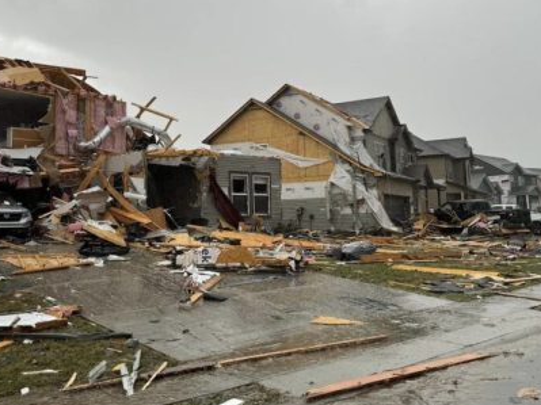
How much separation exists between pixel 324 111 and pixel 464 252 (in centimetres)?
1738

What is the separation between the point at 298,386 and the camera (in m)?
5.13

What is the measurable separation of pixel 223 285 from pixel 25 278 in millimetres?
3407

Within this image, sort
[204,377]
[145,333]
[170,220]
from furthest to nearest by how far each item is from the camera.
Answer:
[170,220] → [145,333] → [204,377]

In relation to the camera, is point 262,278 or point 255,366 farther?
point 262,278

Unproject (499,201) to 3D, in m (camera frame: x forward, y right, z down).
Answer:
(64.58, 25.32, -0.15)

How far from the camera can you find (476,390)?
16.2 ft

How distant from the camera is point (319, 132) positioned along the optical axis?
110 feet

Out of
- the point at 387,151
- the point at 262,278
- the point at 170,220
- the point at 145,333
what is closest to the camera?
the point at 145,333

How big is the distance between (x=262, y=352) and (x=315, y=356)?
57 centimetres

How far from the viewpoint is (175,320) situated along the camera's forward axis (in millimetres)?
7593

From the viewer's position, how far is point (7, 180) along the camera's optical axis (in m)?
17.1

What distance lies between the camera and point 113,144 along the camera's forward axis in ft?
74.3

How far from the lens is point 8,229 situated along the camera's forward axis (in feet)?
48.8

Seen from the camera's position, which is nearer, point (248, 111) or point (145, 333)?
point (145, 333)

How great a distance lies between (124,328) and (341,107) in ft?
105

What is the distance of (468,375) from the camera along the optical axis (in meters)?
5.46

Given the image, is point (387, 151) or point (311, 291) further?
point (387, 151)

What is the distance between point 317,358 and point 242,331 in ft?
4.55

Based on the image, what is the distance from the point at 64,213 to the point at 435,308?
11072 mm

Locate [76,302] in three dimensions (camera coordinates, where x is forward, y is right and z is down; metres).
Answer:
(8.18, -2.76, 1.43)

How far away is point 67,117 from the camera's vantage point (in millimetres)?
21177

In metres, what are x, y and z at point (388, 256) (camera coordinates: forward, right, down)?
(14.90, 3.02, 1.39)
